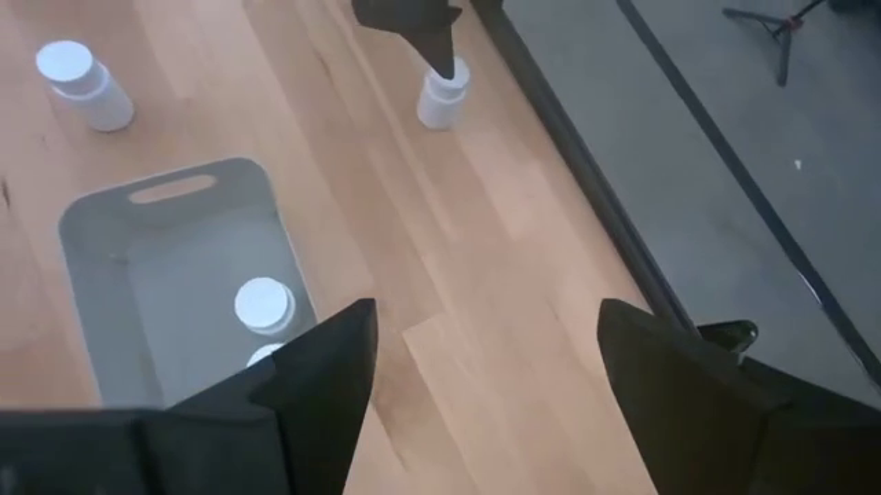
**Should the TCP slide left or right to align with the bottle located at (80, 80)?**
left

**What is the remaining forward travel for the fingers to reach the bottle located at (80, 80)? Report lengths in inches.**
10.4

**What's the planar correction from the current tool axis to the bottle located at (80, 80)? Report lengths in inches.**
11.3 to the left and 2.2 up

